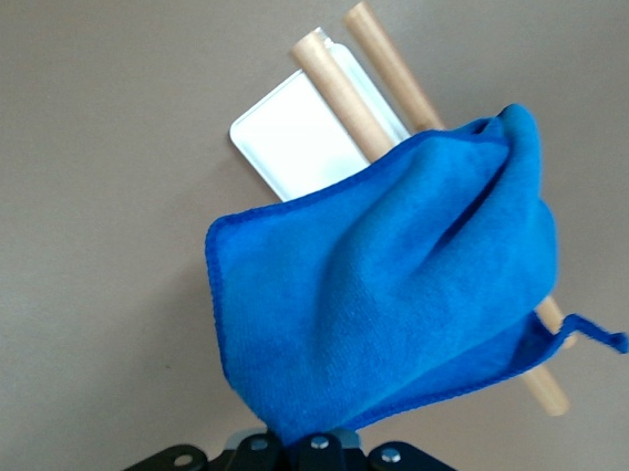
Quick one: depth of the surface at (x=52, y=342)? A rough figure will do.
~11in
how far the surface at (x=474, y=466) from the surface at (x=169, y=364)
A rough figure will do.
~11in
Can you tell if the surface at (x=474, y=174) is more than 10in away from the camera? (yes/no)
no
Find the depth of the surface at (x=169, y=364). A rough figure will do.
~12in
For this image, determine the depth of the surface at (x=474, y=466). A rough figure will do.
~15in
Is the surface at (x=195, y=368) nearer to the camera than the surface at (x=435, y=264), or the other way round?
the surface at (x=435, y=264)
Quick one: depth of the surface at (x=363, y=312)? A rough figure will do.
~5in
